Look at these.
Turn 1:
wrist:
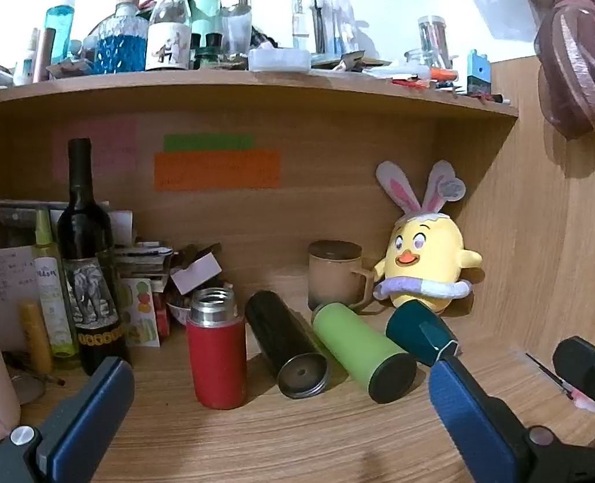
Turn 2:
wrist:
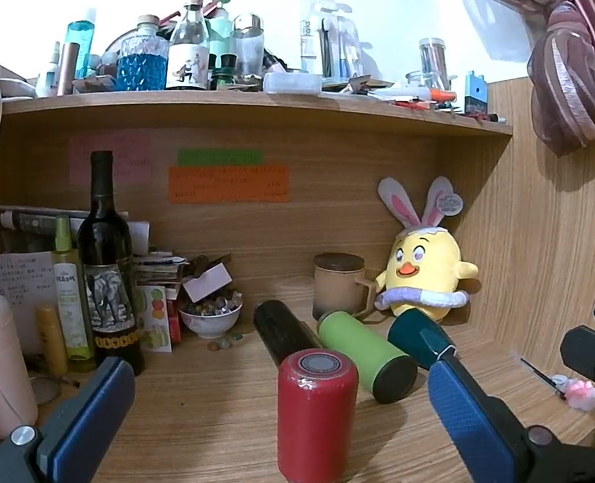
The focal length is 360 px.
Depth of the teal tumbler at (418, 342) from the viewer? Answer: Roughly 46.8 cm.
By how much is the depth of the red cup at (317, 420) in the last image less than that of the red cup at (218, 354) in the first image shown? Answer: 10.8 cm.
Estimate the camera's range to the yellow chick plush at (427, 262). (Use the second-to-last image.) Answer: Roughly 55.7 cm.
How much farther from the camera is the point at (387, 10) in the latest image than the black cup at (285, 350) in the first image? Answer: 24.7 cm.
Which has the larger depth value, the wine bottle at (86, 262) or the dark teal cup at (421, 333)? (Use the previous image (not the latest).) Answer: The dark teal cup.
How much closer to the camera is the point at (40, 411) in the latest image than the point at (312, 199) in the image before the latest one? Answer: 32.2 cm.
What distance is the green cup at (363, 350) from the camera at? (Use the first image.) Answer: Roughly 38.9 cm.
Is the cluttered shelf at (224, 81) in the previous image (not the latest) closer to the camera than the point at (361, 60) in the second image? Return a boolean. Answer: True
